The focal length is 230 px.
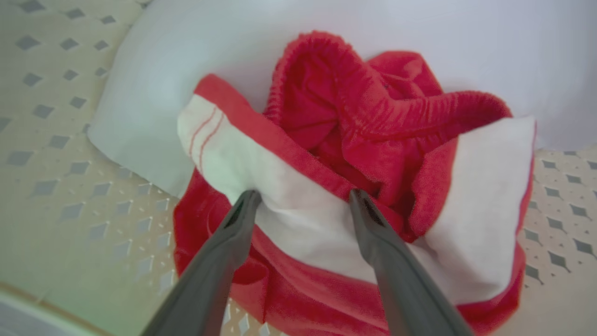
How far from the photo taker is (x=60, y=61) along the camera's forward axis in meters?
0.090

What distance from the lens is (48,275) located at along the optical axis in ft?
0.263

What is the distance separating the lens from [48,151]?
0.092m

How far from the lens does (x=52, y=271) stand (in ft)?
0.268

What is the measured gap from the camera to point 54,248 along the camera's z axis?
85 millimetres
